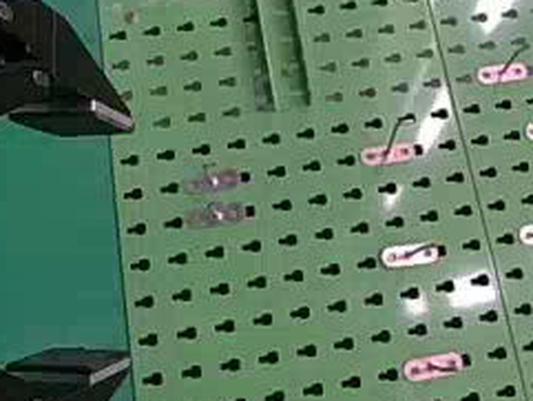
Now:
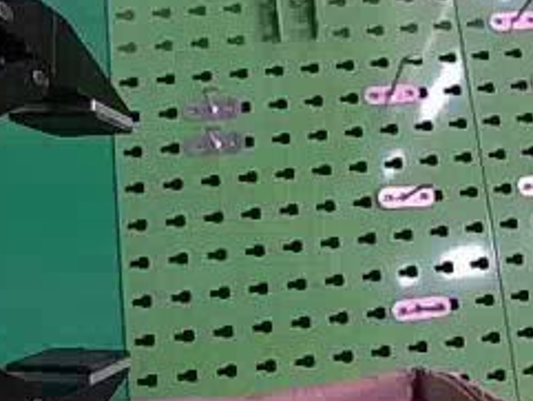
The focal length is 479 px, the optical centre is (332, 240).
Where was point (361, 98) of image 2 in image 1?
[358, 160]
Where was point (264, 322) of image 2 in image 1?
[276, 392]
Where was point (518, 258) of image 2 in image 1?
[527, 308]
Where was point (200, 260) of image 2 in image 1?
[208, 333]
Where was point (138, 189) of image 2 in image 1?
[143, 266]
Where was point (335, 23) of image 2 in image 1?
[327, 88]
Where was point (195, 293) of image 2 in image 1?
[205, 367]
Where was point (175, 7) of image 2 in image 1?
[172, 85]
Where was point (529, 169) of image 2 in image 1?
[529, 218]
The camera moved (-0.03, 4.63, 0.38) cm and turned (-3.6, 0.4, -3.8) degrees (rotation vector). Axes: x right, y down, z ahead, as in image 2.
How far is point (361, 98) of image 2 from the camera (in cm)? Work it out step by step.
Match in image 1: (358, 160)
Lens distortion: small
With the camera's turn undone = (358, 160) rotated by (3.6, -0.4, 3.8) degrees = (361, 131)
Disparity in y = 131 - 98 = 33 px
Pixels from centre = 131 - 240 = -109 px
Depth = (focal length · move down - pixels from centre · move ahead) / disparity = (479 · 4.63 - (-109) · 0.38) / 33 = (2217.77 - (-41.42)) / 33 = 2259.19 / 33 = 68.5 cm
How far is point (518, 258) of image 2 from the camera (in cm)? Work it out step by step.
Match in image 1: (527, 308)
Lens distortion: small
With the camera's turn undone = (527, 308) rotated by (3.6, -0.4, 3.8) degrees = (518, 290)
Disparity in y = 290 - 258 = 32 px
Pixels from centre = 290 - 240 = 50 px
Depth = (focal length · move down - pixels from centre · move ahead) / disparity = (479 · 4.63 - 50 · 0.38) / 32 = (2217.77 - 19) / 32 = 2198.77 / 32 = 68.7 cm
